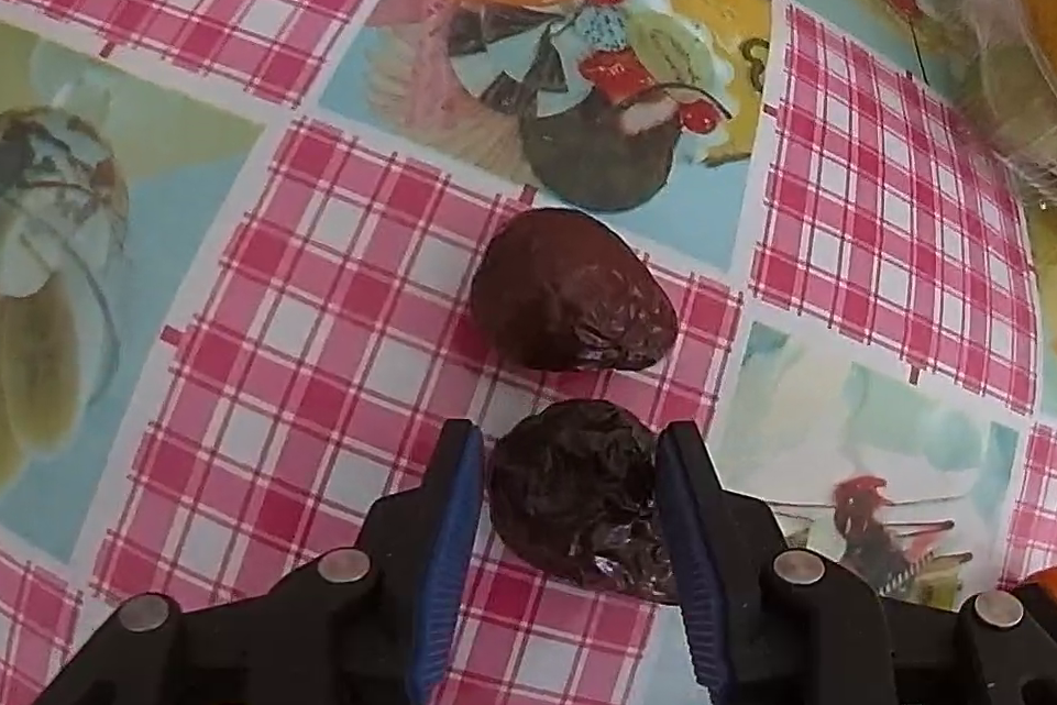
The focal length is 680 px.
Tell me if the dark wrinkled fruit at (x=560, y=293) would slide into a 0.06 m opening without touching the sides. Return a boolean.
true

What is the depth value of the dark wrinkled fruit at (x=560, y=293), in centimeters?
Approximately 13.1 cm.

